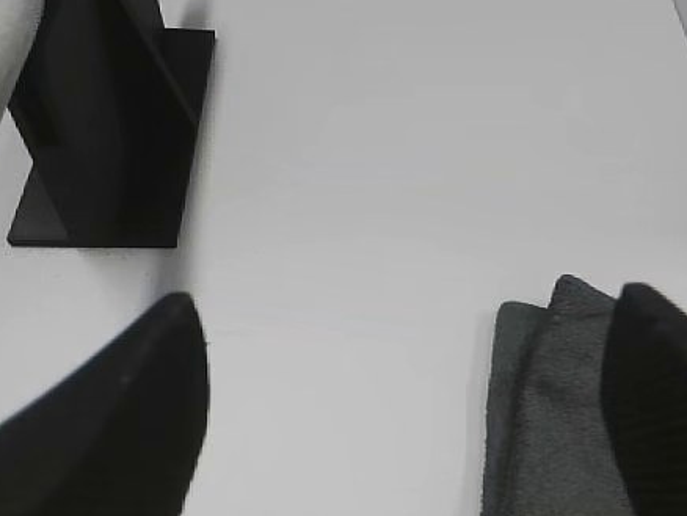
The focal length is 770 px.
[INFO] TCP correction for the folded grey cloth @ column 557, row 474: right: 61 mm, then down: 161 mm
